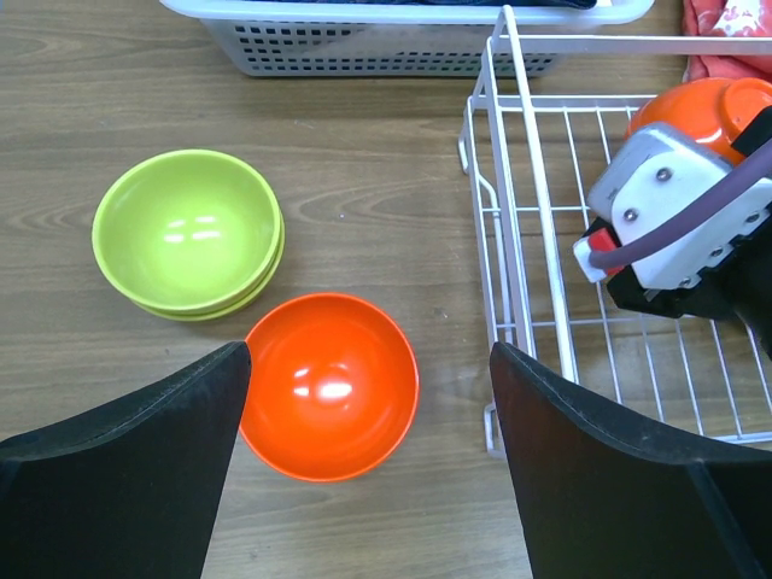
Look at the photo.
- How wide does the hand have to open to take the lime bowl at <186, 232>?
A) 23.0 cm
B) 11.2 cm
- B) 11.2 cm
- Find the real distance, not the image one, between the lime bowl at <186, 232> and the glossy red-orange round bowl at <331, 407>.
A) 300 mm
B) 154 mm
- B) 154 mm
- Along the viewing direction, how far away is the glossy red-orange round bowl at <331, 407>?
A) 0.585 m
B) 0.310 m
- B) 0.310 m
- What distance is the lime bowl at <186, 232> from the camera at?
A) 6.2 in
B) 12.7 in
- B) 12.7 in
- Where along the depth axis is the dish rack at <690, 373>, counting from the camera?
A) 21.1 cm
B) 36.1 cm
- B) 36.1 cm
